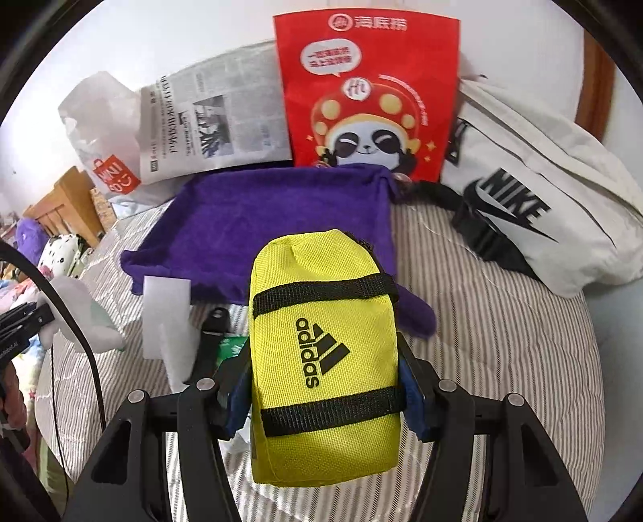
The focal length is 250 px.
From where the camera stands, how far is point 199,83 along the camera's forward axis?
258mm

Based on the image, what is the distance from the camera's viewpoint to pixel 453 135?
0.27 metres

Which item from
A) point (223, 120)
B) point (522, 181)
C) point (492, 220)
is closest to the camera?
point (522, 181)

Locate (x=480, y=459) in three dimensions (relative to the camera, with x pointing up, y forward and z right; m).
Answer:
(-0.164, 0.138, 0.135)

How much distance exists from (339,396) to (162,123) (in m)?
0.47

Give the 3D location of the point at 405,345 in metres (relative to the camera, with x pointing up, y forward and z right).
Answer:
(-0.031, 0.098, 0.033)

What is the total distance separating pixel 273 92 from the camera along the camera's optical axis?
0.893 feet

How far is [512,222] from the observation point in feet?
0.78

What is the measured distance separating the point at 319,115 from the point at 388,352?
0.32 m

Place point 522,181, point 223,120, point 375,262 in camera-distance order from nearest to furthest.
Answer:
1. point 375,262
2. point 522,181
3. point 223,120

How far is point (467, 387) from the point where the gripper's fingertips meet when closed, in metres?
0.15

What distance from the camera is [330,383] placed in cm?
8.0

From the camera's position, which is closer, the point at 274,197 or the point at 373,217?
the point at 373,217

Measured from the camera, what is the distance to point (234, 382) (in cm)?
7.7

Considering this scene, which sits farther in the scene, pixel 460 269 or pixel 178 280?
pixel 460 269

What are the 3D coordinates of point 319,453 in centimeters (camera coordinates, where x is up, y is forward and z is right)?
(-6.3, 6.9, -0.3)

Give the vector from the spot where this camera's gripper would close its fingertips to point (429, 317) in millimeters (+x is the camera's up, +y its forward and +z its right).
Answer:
(-4, 83, 94)

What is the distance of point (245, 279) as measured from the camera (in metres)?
0.23

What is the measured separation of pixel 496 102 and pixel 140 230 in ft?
1.98

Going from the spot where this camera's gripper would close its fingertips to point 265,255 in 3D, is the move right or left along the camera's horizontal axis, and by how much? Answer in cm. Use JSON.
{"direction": "left", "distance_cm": 2.9}

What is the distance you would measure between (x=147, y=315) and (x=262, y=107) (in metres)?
0.31

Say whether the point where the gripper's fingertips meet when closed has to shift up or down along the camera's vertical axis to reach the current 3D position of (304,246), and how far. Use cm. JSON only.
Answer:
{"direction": "up", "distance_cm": 4.8}

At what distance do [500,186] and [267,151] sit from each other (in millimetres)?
335

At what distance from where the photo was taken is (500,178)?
230mm

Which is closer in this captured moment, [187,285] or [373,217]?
[187,285]

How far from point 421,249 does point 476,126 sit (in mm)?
185

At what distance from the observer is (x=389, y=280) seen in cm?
10.7
